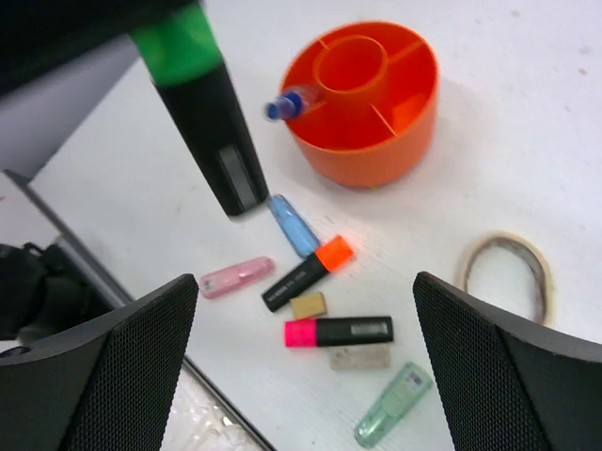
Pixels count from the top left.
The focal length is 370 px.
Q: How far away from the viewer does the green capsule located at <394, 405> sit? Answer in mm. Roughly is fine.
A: Around 317 millimeters
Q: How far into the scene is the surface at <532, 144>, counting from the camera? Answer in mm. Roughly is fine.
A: Around 373 millimeters
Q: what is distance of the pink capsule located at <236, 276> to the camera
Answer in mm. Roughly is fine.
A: Around 401 millimeters
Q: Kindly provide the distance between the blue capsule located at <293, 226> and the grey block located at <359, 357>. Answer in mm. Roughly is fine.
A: Around 148 millimeters
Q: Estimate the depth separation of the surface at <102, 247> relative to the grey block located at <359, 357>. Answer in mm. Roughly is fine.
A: Around 141 millimeters
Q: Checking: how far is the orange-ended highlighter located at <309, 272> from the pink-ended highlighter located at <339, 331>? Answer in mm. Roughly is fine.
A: Around 65 millimeters
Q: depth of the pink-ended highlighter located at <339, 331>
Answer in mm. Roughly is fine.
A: Around 348 millimeters
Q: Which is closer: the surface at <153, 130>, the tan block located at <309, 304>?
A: The tan block located at <309, 304>
